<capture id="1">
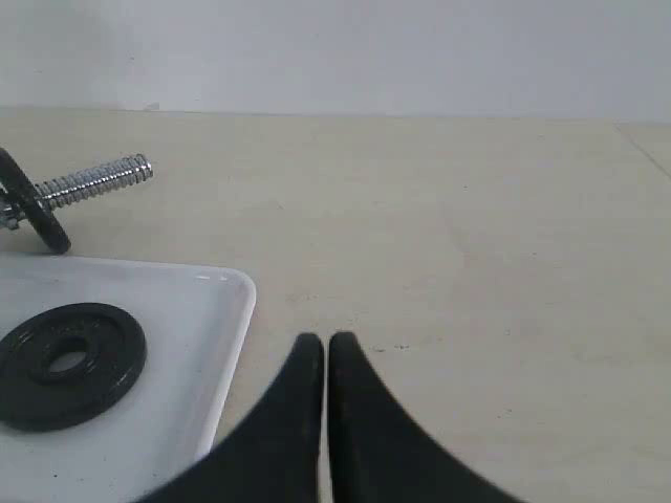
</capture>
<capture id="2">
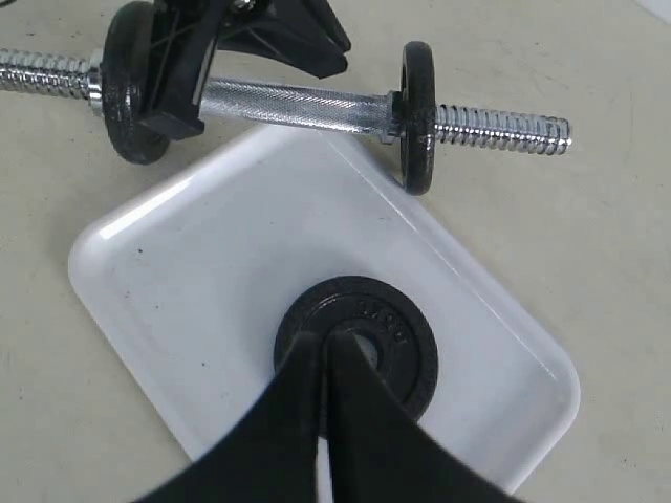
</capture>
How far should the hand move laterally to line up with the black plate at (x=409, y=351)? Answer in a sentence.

Centering the tool tip on the black plate at (x=409, y=351) calls for a sideways translation of 45 millimetres to the right.

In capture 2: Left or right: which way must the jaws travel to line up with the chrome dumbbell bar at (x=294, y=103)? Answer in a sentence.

The chrome dumbbell bar at (x=294, y=103) lies to the gripper's left.

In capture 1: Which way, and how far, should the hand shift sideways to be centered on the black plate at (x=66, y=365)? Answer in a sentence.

The arm's lateral step to align the jaws with the black plate at (x=66, y=365) is 162 millimetres to the left.

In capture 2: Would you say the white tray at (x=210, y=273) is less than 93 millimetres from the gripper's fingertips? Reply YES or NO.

NO

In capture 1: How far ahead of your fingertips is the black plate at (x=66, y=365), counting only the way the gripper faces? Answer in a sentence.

Projected onto the approach axis, the distance from the fingertips to the black plate at (x=66, y=365) comes to 173 millimetres.

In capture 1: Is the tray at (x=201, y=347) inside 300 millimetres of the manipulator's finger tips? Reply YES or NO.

YES

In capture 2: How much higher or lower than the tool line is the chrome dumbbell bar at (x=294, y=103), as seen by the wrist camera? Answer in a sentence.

The up/down move of the end effector in its own frame that lines it up with the chrome dumbbell bar at (x=294, y=103) is 36 millimetres up.

